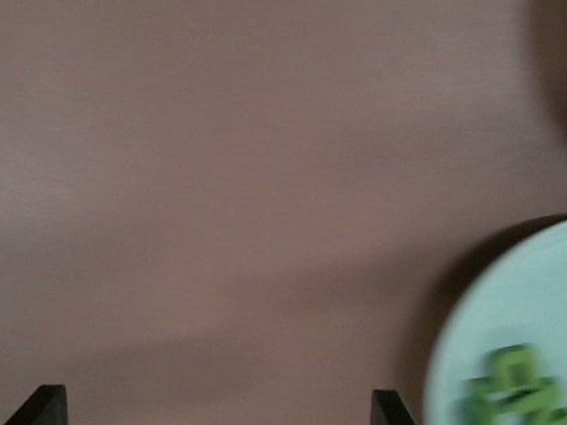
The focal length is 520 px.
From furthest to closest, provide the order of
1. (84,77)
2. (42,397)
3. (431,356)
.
(431,356), (84,77), (42,397)

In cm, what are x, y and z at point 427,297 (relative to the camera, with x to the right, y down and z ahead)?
(7.6, 4.6, 28.0)

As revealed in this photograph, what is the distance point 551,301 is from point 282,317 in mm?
142

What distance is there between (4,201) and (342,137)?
0.180 metres

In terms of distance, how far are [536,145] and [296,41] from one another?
0.445 feet

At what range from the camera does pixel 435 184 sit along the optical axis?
0.902 ft

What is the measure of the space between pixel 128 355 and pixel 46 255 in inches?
2.74

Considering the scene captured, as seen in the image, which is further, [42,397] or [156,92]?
[156,92]

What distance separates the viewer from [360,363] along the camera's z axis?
0.282m

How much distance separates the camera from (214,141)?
26.7cm

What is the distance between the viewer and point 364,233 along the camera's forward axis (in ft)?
0.903

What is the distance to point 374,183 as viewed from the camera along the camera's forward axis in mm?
273

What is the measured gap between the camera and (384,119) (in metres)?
0.271

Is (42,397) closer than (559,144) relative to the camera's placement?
Yes

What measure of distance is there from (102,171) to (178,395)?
128mm

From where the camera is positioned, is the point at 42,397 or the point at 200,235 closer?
the point at 42,397

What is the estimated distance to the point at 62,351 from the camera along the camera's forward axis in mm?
272

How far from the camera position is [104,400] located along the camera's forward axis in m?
0.276

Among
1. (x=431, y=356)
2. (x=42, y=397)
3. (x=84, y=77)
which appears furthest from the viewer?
(x=431, y=356)

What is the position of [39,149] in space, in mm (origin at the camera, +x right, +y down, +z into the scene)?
(-128, -33, 262)

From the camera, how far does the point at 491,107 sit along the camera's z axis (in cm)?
27.3

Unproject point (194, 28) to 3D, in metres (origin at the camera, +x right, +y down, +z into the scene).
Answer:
(-0.046, -0.094, 0.261)

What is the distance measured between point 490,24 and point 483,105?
41mm
